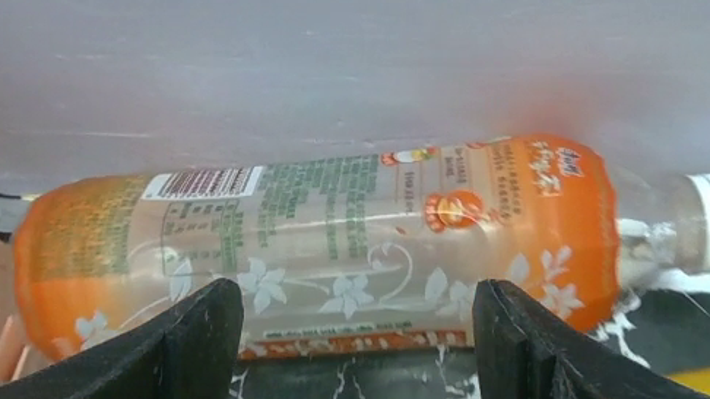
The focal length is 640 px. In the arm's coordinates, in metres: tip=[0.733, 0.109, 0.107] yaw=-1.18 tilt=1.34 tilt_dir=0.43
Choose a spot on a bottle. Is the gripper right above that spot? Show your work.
Bottle: pixel (355, 241)
Where the gripper would land: (378, 336)
Offset right in the image ≈ -0.004 m
Offset up in the image ≈ 0.022 m
Image right, in the arm's axes = (cos(yaw), sin(yaw)) = (cos(-1.18), sin(-1.18)) = (0.381, -0.925)
Image up, in the arm's axes = (-sin(yaw), cos(yaw)) = (0.925, 0.381)
Move = offset right × image right + offset up × image up = -0.004 × (0.381, -0.925) + 0.022 × (0.925, 0.381) = (0.019, 0.012) m
Goal = tip + move = (0.733, 0.109) + (0.019, 0.012) = (0.752, 0.121) m
Distance to move = √(0.019² + 0.012²) = 0.022 m
Lined up (within 0.02 m)? 0.022 ≥ 0.02, so no
